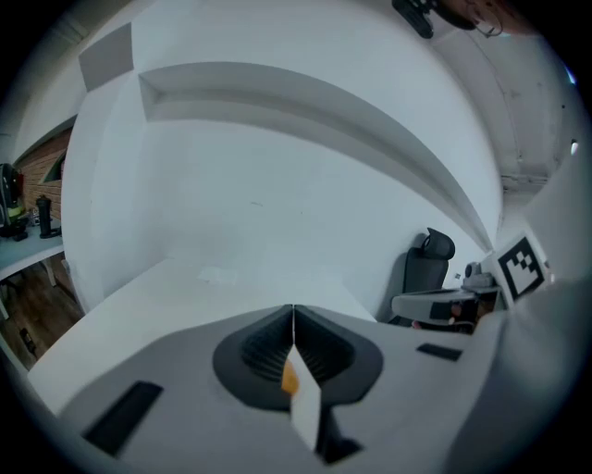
[INFO] camera depth of the spot at pixel (262, 136): 447 millimeters
[INFO] depth at the spot at pixel (342, 121): 488 millimeters
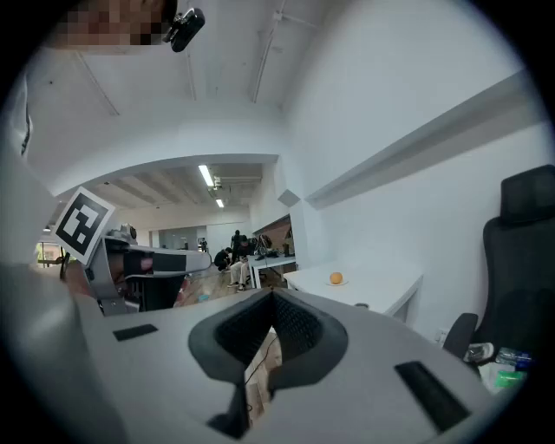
[INFO] camera depth of the spot at pixel (193, 155): 1340 millimeters
[INFO] depth at the spot at pixel (216, 225): 5039 millimeters
